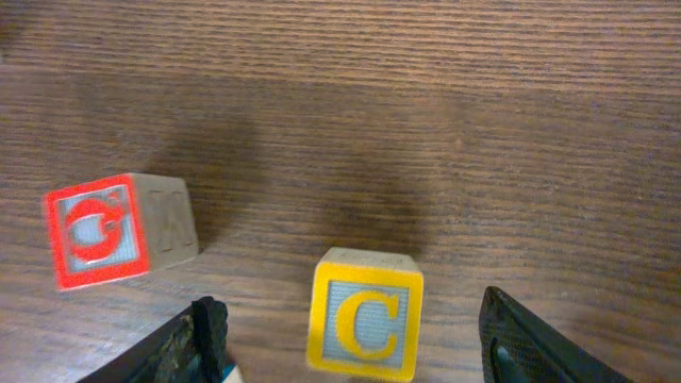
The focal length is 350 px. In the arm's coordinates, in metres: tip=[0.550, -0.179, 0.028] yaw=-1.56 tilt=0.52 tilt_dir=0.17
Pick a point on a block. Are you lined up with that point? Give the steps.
Block: pixel (367, 287)
Going straight down, the gripper lands at: (336, 314)
Offset right in the image ≈ 0.009 m
Offset up in the image ≈ 0.008 m
Image right, in the arm's axes = (cos(yaw), sin(yaw)) = (cos(-1.56), sin(-1.56)) = (0.011, -1.000)
Image up, in the arm's axes = (-sin(yaw), cos(yaw)) = (1.000, 0.011)
Move = offset right * image right + offset up * image up = 0.009 * (0.011, -1.000) + 0.008 * (1.000, 0.011) = (0.008, -0.009) m
Goal = tip + move = (0.550, -0.179) + (0.008, -0.009) = (0.558, -0.188) m
Length of the move = sqrt(0.008^2 + (-0.009)^2) = 0.012 m
Lined up (within 0.02 m)? 0.012 < 0.02, so yes
